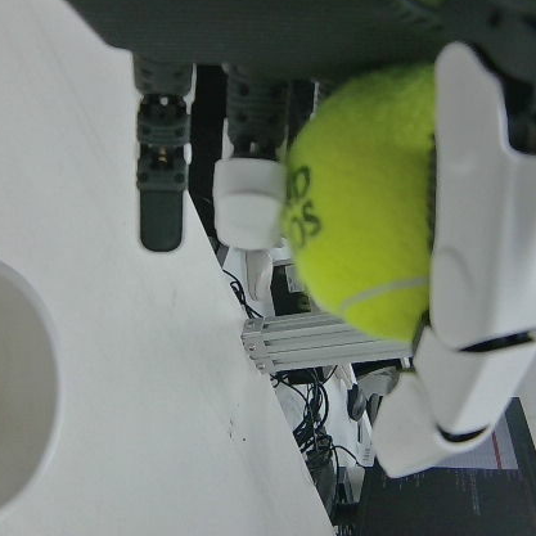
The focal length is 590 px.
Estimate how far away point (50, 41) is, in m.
0.44
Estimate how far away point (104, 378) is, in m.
0.43
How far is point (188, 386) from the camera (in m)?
0.55
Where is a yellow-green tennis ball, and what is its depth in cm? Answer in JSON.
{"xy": [360, 162], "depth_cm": 10.6}
